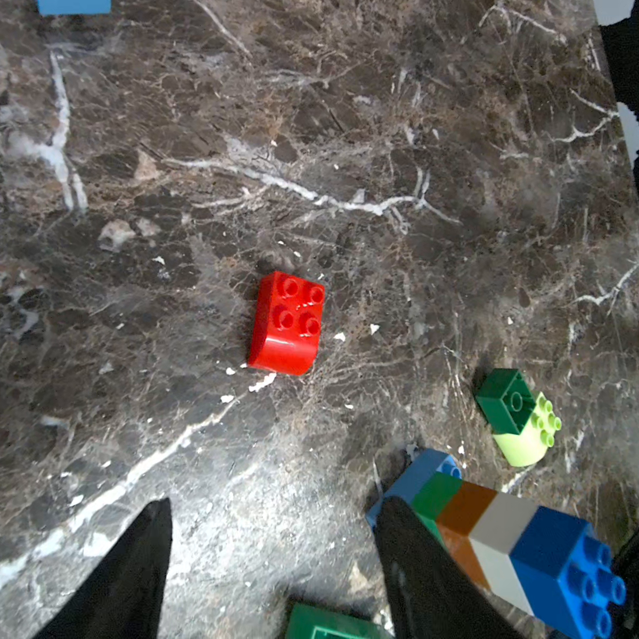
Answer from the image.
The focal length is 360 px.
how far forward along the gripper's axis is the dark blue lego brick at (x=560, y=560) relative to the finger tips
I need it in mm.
Approx. 24 millimetres.
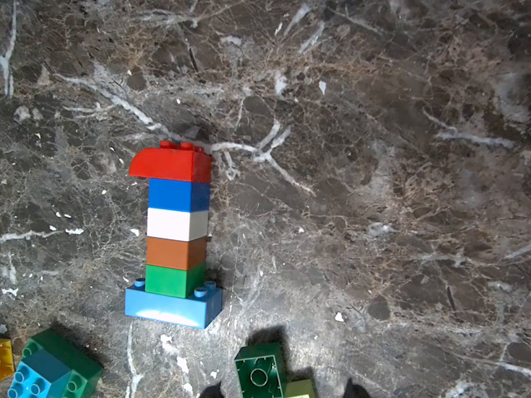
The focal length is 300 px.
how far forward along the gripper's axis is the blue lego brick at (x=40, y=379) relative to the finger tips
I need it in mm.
Approx. 96 millimetres.
